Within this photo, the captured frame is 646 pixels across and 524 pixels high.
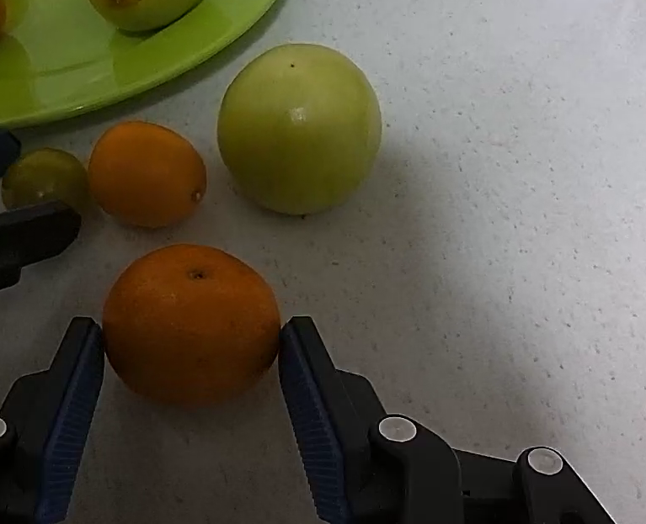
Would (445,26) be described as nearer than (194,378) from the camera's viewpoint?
No

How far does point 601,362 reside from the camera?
0.490 feet

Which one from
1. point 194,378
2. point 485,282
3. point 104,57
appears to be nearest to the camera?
point 194,378

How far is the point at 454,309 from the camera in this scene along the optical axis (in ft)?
0.505

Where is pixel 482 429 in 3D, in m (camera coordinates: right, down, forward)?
(0.047, 0.047, 0.138)

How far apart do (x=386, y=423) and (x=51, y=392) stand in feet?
0.192

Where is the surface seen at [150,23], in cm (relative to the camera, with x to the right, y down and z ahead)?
(-6.4, -9.2, 17.7)

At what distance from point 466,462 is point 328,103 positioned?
0.095m

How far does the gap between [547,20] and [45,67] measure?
0.789 ft

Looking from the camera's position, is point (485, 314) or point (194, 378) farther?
point (485, 314)

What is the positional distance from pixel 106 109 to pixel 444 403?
0.155 metres

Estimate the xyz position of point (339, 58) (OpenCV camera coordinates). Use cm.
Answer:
(0.6, -5.7, 14.0)

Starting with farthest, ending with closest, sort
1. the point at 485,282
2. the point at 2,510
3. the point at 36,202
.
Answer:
the point at 485,282 → the point at 36,202 → the point at 2,510

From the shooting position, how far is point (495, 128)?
0.189 meters

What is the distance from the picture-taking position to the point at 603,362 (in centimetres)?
15.0

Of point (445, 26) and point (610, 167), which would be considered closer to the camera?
point (610, 167)

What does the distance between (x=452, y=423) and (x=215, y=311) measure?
0.248 feet

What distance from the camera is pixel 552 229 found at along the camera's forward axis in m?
0.170

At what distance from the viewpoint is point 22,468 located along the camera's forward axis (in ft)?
0.217

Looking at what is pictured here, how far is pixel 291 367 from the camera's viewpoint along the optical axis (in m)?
0.109

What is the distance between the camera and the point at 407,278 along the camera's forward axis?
0.157 metres

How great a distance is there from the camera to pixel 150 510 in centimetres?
11.9

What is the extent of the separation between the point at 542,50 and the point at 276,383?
19.0cm
